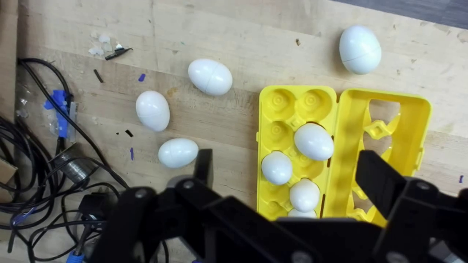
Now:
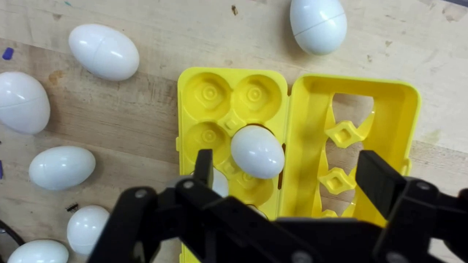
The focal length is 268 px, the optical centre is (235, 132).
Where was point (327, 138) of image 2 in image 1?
[364, 131]
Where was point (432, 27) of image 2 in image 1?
[449, 47]
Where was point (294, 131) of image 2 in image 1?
[340, 126]
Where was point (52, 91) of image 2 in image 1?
[169, 101]
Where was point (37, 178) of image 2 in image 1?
[163, 160]
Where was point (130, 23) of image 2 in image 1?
[224, 54]
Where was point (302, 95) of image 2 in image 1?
[347, 101]
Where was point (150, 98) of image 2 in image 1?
[235, 104]
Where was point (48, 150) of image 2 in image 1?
[169, 141]
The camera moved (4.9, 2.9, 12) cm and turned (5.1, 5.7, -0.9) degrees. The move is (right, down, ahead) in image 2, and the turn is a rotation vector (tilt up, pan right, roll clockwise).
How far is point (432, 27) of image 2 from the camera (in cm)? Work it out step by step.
In image 1: (449, 47)
Lens distortion: small
Without the rotation = (449, 47) rotated by (-5.1, -5.7, 0.9) degrees = (405, 80)
Shift in y = 80 − 27 = 53 px
Pixels from centre = 80 − 132 = -52 px
Depth = (focal length × move down − pixels from centre × move ahead) ÷ shift = (268 × 2.9 − (-52) × 12) ÷ 53 = (777.2 − (-624)) ÷ 53 = 1401.2 ÷ 53 = 26.4 cm
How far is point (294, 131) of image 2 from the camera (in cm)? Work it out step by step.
In image 1: (340, 126)
Lens distortion: small
Without the rotation = (340, 126) rotated by (-5.1, -5.7, 0.9) degrees = (310, 151)
Shift in y = 151 − 131 = 20 px
Pixels from centre = 151 − 132 = 19 px
Depth = (focal length × move down − pixels from centre × move ahead) ÷ shift = (268 × 2.9 − 19 × 12) ÷ 20 = (777.2 − 228) ÷ 20 = 549.2 ÷ 20 = 27.5 cm
